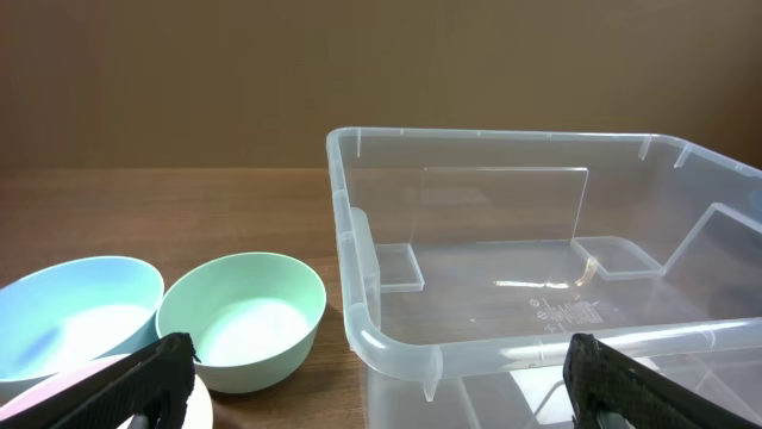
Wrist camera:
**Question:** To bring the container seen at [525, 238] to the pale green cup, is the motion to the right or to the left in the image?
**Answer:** left

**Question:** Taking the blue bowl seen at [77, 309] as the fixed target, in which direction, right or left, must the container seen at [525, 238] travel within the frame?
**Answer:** left

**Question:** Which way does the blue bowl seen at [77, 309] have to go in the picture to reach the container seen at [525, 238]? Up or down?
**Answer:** up

